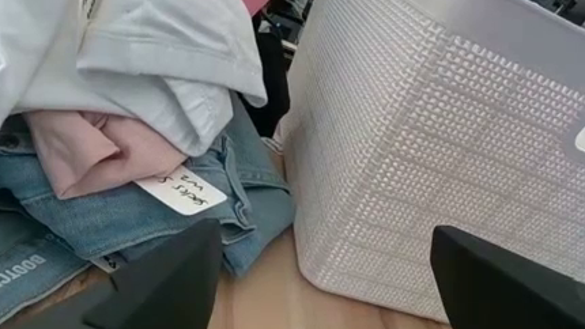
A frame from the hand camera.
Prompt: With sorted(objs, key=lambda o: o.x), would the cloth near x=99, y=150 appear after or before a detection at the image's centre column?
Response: before

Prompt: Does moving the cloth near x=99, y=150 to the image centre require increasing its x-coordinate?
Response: yes

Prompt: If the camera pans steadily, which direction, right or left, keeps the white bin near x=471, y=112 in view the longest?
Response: right

